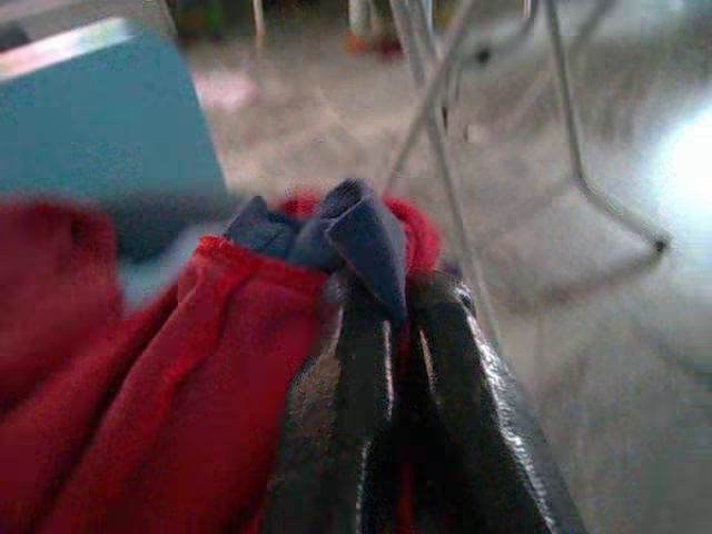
Is the distance from the camera to the point at (111, 253) smaller than the distance from the camera to the point at (38, 258)? True or false? false
Is the distance from the camera to the point at (283, 314) smaller than the distance from the camera to the point at (684, 346)? True or false? true
Is the distance from the camera to the point at (633, 211) smaller than the distance from the camera to the point at (678, 347)? True or false? false
Distance of the point at (177, 150) from the lens? 0.373 metres
I need the actual distance from the point at (111, 253) to the point at (684, 346), not the on-screen one. 0.932 metres
